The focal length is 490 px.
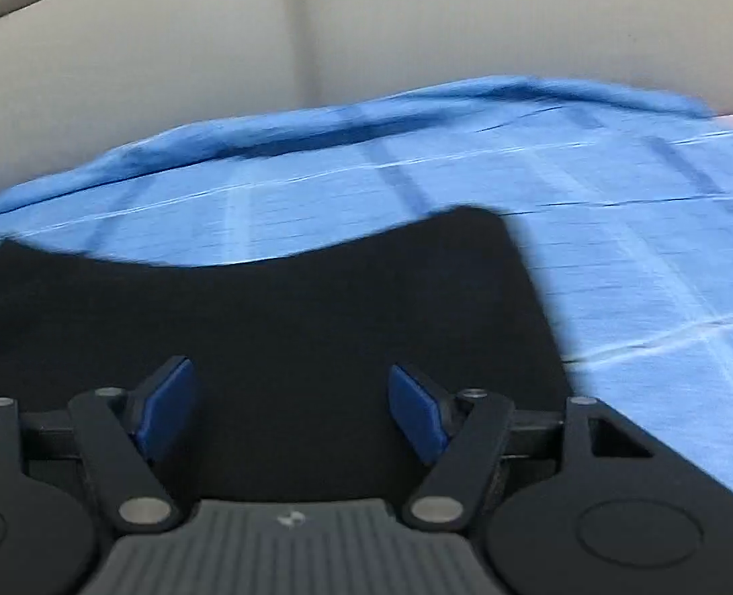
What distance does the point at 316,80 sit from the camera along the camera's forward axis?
47.3 cm

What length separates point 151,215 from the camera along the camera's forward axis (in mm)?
332

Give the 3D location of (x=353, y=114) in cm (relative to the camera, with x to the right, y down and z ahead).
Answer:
(-0.9, -16.2, 42.8)

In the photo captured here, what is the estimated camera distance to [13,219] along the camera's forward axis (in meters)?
0.392

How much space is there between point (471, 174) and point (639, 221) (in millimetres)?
115

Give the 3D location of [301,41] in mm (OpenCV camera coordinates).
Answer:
(-60, -257, 458)

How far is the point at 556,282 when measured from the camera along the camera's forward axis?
21.7cm

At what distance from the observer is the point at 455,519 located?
60 mm

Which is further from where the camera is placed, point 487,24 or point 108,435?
point 487,24

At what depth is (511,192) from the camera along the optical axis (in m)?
0.289

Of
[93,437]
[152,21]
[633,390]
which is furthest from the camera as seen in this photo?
[152,21]

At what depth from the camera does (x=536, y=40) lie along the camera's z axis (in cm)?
43.9

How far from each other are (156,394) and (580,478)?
82 mm

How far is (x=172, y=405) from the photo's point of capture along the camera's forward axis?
0.346ft

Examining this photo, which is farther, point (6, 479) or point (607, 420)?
point (607, 420)

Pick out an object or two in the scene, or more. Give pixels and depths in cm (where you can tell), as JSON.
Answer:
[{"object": "blue checked sheet", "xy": [635, 220], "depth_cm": 25.3}, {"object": "black pants", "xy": [266, 302]}]

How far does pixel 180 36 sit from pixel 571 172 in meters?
0.387

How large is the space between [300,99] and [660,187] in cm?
34.7
